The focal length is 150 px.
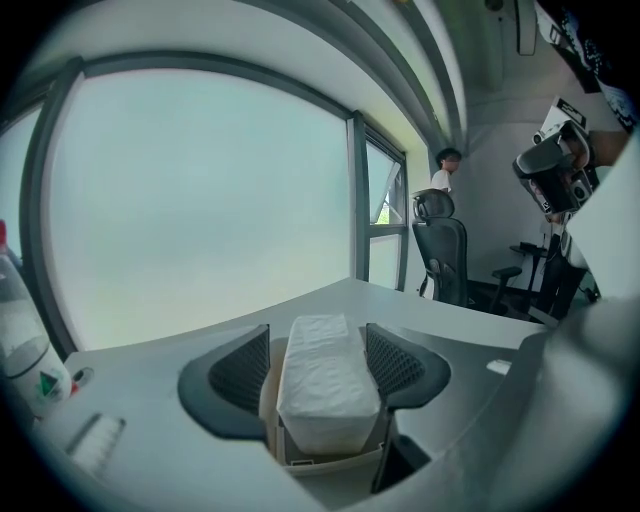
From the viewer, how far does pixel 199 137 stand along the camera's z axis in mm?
411

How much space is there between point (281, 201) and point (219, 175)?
298 mm

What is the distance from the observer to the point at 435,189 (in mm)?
610

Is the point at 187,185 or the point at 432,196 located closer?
the point at 187,185

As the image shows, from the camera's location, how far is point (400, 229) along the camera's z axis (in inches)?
59.35

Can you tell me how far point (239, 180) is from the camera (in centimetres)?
55.5

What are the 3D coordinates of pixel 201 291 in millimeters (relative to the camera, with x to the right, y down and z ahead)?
(-471, 147, 503)

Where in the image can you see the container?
(330, 468)

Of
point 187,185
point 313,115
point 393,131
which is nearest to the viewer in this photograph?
point 187,185

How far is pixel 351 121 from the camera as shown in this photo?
86.8 centimetres

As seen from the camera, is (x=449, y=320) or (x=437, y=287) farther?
(x=437, y=287)

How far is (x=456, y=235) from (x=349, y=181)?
2.423 ft

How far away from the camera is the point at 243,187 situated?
1.868 feet

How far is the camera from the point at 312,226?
0.834 m

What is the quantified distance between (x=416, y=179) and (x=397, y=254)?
2.914 ft

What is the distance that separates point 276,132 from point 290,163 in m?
0.178

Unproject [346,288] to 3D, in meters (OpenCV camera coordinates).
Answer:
(0.081, 0.102, 0.444)

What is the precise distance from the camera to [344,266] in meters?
1.061

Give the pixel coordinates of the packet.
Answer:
(326, 385)
